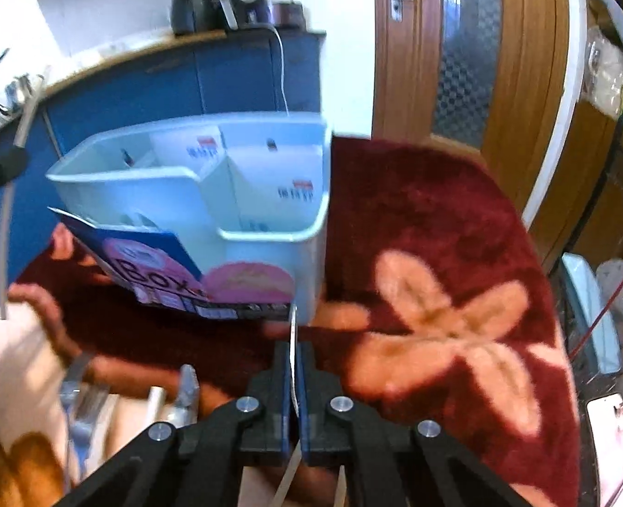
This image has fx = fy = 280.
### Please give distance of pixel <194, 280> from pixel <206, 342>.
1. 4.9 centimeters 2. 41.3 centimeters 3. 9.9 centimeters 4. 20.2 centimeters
1

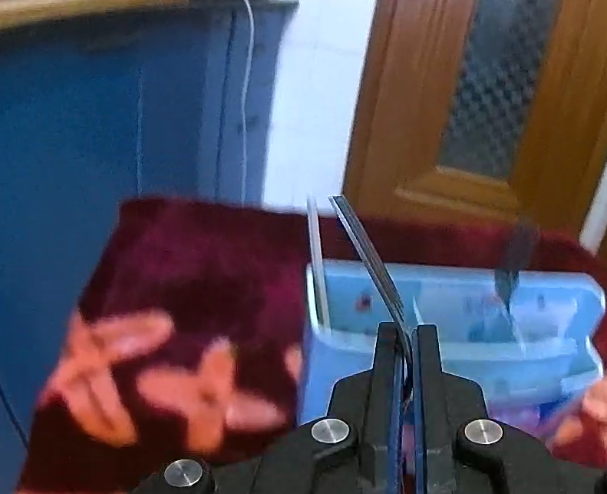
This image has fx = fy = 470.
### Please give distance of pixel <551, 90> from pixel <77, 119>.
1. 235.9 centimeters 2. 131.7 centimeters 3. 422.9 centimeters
2

